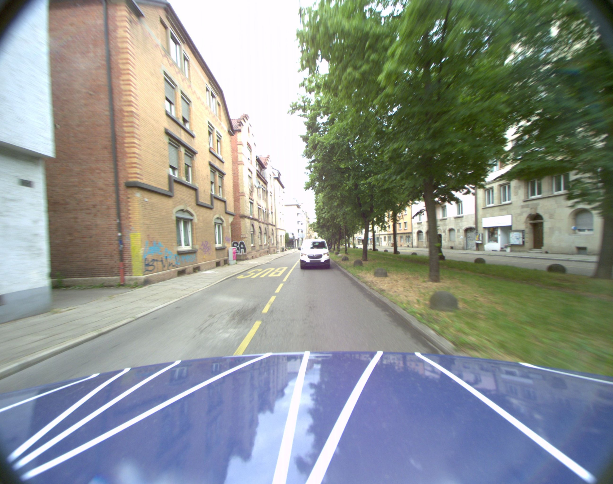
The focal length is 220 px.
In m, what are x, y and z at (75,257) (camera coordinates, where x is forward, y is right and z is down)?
(8.32, -8.98, 0.52)

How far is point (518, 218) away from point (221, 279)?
2482 cm

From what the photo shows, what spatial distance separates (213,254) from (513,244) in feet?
83.8

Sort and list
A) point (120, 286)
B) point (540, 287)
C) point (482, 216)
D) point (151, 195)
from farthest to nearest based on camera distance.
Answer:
point (482, 216)
point (151, 195)
point (120, 286)
point (540, 287)

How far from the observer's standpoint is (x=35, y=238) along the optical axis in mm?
5150

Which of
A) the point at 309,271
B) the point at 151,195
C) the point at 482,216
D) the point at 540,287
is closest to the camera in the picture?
the point at 540,287

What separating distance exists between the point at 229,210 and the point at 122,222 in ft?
31.5

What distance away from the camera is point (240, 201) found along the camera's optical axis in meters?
21.6

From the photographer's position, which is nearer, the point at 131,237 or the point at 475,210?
the point at 131,237

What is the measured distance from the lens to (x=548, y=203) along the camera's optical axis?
16645 mm

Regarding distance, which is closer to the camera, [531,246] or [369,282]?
[369,282]

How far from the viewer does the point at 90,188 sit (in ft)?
26.9

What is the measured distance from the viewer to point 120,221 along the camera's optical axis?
8.22m

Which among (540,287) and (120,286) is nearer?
(540,287)

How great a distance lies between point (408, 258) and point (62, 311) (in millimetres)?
17453

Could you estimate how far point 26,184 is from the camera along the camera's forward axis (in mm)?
4992

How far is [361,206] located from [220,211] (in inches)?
404

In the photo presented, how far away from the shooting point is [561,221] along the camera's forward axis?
1578 centimetres

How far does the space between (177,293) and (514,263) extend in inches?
733

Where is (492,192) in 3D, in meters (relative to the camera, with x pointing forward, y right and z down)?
(22.34, 19.24, -5.38)

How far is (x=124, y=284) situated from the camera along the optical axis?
27.0ft

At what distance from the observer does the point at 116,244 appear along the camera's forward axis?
26.7 feet

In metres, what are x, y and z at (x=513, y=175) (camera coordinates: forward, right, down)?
(4.84, 4.63, -1.55)
